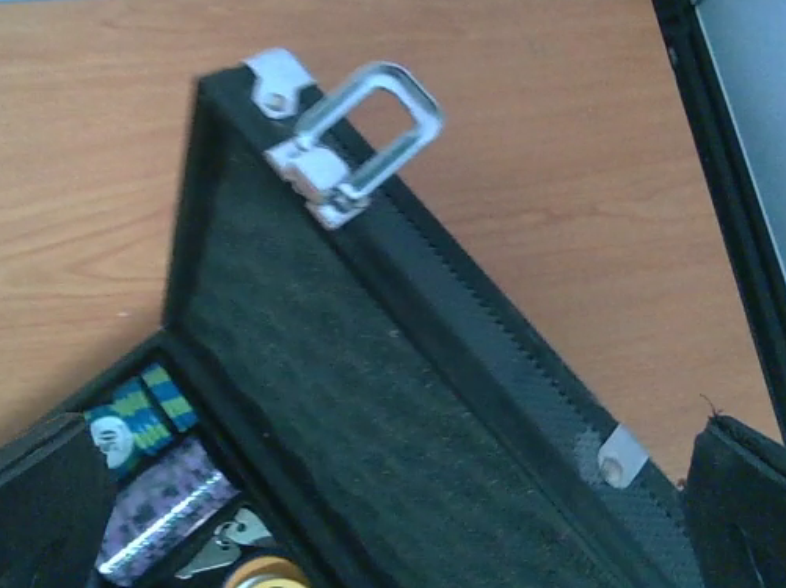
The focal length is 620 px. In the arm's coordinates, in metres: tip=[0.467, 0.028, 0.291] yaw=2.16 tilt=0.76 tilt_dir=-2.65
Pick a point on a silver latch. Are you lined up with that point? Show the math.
Silver latch: at (334, 190)
Spot straight below the gripper: (358, 433)
Gap right in the image ~ -0.012 m
Gap up in the image ~ 0.063 m
Image right, in the arm's axes = (cos(yaw), sin(yaw)) = (cos(2.16), sin(2.16)) = (-0.556, 0.831)
Image up, in the arm's axes = (-sin(yaw), cos(yaw)) = (-0.831, -0.556)
Move = gap right * image right + gap up * image up = -0.012 * (-0.556, 0.831) + 0.063 * (-0.831, -0.556) = (-0.046, -0.045) m
Goal = tip + move = (0.467, 0.028) + (-0.046, -0.045) = (0.421, -0.017) m
Length of the move = sqrt((-0.046)**2 + (-0.045)**2) = 0.064 m
Lined up (within 0.02 m)? 0.064 >= 0.02, so no
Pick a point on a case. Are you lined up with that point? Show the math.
Case: at (414, 446)
Spot straight below the gripper: (358, 433)
Gap right in the image ~ 0.017 m
Gap up in the image ~ -0.003 m
Image right, in the arm's axes = (cos(yaw), sin(yaw)) = (cos(2.16), sin(2.16)) = (-0.556, 0.831)
Image up, in the arm's axes = (-sin(yaw), cos(yaw)) = (-0.831, -0.556)
Move = gap right * image right + gap up * image up = 0.017 * (-0.556, 0.831) + (-0.003) * (-0.831, -0.556) = (-0.007, 0.016) m
Goal = tip + move = (0.467, 0.028) + (-0.007, 0.016) = (0.460, 0.044) m
Length of the move = sqrt((-0.007)**2 + 0.016**2) = 0.017 m
Lined up (within 0.02 m)? 0.017 < 0.02, so yes
